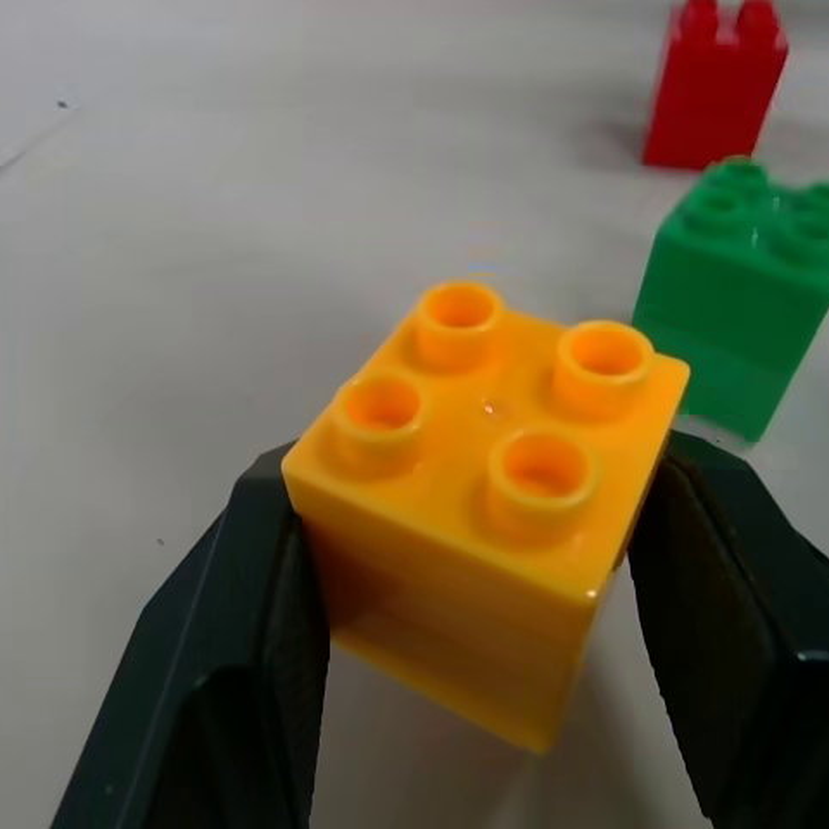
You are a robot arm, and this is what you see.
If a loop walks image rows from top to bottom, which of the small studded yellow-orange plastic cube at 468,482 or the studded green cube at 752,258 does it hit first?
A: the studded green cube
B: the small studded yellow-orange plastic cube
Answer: A
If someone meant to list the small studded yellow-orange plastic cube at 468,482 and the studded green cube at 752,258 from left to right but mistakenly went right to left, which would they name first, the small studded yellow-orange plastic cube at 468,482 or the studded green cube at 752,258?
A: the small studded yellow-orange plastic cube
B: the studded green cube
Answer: B
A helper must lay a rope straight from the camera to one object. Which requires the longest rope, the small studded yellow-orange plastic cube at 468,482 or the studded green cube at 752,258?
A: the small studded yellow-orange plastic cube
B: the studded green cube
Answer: B
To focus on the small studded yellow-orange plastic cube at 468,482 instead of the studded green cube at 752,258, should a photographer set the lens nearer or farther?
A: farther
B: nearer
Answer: B
